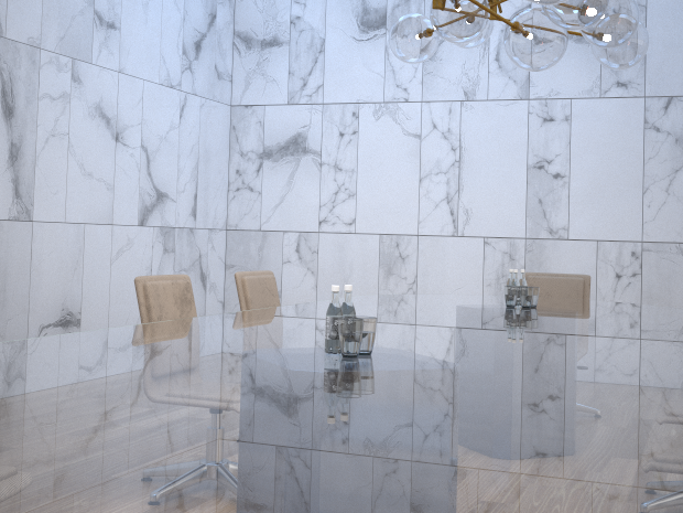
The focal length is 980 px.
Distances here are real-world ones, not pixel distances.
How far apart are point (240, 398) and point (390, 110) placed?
7248 millimetres

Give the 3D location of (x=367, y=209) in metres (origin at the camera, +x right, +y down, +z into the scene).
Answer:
(0.25, -0.45, 9.28)

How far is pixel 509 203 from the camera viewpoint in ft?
28.9

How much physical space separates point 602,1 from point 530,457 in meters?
2.78

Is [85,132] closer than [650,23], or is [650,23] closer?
[85,132]

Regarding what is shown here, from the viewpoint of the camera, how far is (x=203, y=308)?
9.43 m

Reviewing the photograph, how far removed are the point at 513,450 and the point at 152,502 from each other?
684mm

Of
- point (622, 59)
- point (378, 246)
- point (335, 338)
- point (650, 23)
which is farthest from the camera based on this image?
point (378, 246)

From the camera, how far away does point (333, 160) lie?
9407 mm

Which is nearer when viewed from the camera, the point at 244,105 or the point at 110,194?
the point at 110,194

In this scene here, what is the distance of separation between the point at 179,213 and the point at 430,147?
7.87 ft

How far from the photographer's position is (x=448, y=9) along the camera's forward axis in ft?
14.5

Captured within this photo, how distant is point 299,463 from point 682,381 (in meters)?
1.51

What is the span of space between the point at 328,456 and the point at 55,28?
6.22 meters

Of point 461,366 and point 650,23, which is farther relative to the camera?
point 650,23

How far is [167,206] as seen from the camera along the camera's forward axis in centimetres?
874

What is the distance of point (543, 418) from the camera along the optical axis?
2056 mm

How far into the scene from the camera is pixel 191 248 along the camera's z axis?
30.1 ft

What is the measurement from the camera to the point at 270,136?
964cm

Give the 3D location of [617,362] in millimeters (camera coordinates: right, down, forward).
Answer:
(867, 331, 3096)

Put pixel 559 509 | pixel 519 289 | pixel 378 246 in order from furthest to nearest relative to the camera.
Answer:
pixel 378 246
pixel 519 289
pixel 559 509

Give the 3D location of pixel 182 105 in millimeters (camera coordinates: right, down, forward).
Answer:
(-1462, -1386, 8900)

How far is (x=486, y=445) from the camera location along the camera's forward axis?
1770 millimetres
